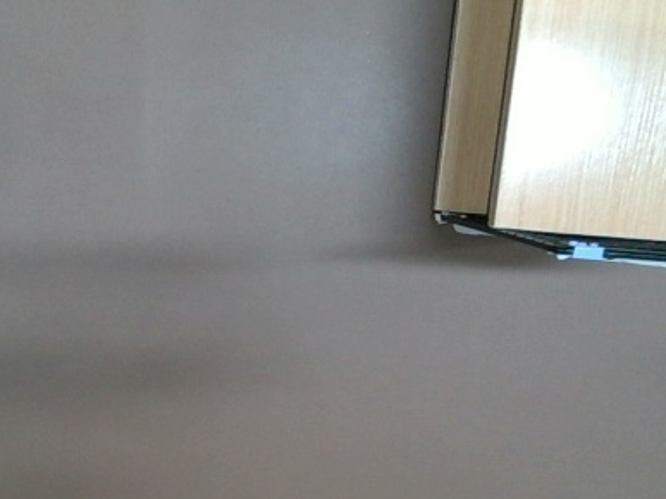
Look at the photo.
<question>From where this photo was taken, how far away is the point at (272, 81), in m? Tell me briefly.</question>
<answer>It's roughly 0.568 meters from the lens.</answer>
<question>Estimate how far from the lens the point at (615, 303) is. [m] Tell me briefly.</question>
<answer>I'd estimate 0.630 meters.</answer>
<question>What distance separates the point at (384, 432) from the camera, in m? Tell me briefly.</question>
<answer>The camera is 0.622 meters from the point at (384, 432).</answer>
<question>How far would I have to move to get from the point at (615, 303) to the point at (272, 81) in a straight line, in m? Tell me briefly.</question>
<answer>Estimated: 0.370 meters.</answer>
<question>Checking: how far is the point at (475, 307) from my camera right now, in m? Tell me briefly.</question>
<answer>I'd say 0.615 meters.</answer>
